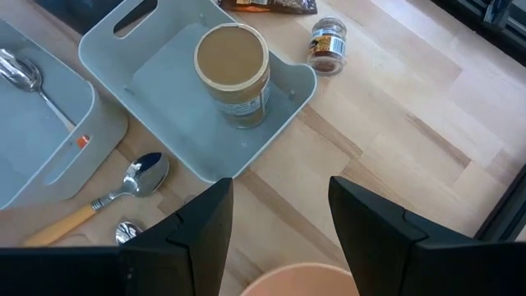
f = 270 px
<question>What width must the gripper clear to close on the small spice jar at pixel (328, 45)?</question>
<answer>4.1 centimeters.</answer>
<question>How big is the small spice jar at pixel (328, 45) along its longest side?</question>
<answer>6.4 centimeters.</answer>
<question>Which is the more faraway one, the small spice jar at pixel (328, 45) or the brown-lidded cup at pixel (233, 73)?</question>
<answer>The small spice jar.</answer>
